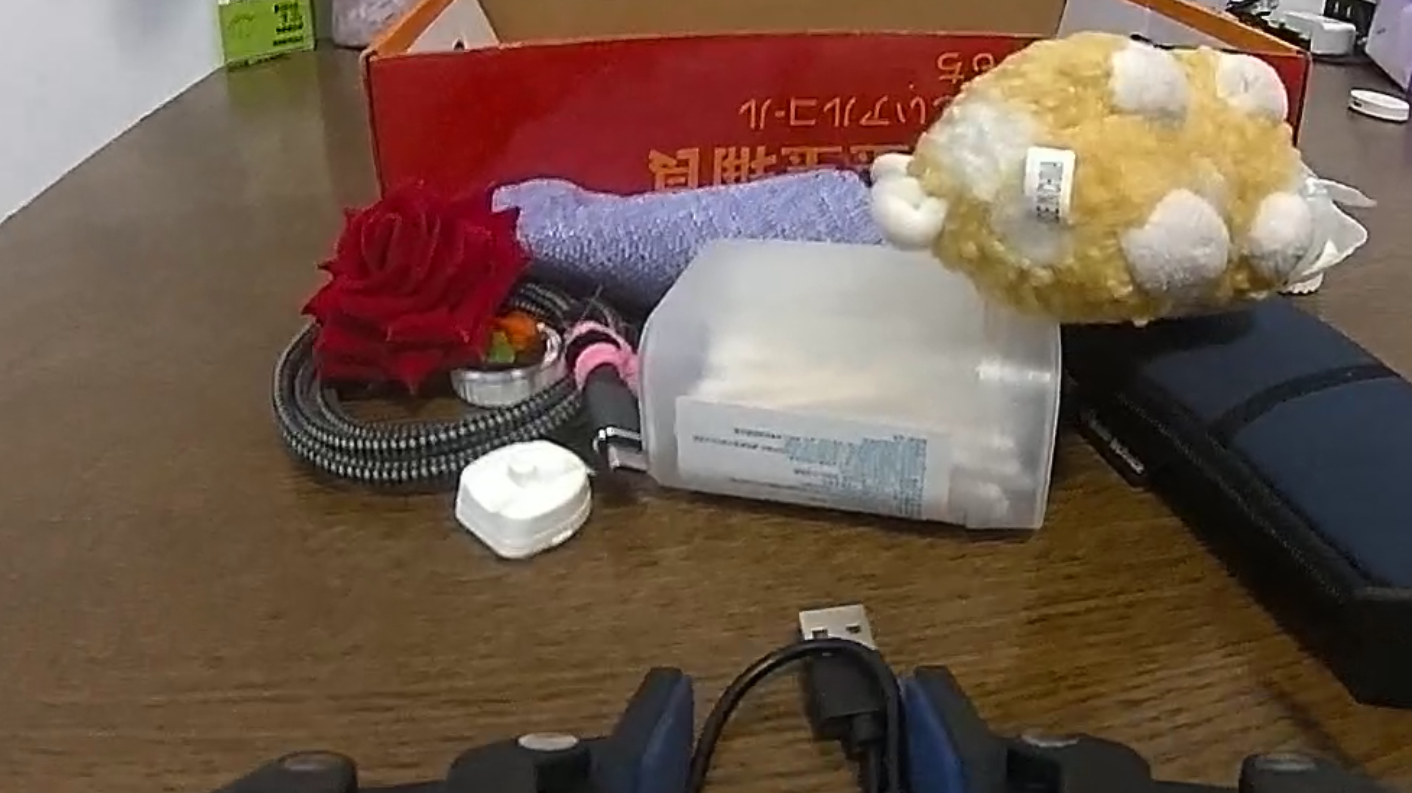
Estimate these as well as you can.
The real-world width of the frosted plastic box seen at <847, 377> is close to 8.2 cm.
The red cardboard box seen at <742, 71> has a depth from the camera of 32.4 cm.
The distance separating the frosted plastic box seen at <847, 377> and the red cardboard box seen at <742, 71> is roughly 15.4 cm.
